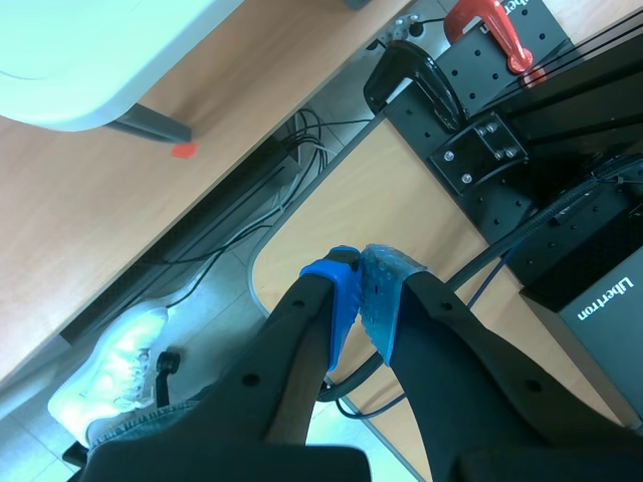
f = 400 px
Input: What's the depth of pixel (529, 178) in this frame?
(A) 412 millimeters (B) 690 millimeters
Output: A
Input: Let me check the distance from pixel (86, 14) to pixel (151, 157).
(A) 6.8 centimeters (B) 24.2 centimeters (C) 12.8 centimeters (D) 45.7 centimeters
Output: B
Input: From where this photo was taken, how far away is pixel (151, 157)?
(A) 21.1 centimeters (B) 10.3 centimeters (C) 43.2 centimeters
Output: C
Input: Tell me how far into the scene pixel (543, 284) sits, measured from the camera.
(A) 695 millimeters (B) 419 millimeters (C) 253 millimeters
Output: B
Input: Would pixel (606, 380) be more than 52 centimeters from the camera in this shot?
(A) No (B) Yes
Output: A
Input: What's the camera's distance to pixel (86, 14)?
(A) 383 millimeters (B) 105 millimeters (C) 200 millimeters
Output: C
